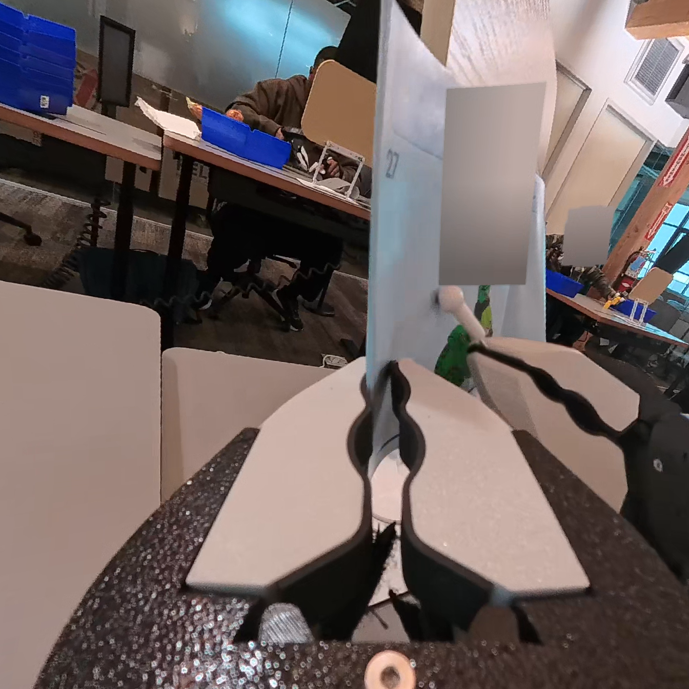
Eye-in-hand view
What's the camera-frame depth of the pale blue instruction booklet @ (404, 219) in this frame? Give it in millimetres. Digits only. 119
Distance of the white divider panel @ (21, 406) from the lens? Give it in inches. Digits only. 11.3
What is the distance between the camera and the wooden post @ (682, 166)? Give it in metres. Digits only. 3.239
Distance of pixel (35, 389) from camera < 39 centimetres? Yes
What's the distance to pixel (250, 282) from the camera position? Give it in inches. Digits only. 96.0
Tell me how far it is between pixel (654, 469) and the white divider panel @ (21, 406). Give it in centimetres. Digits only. 36.7
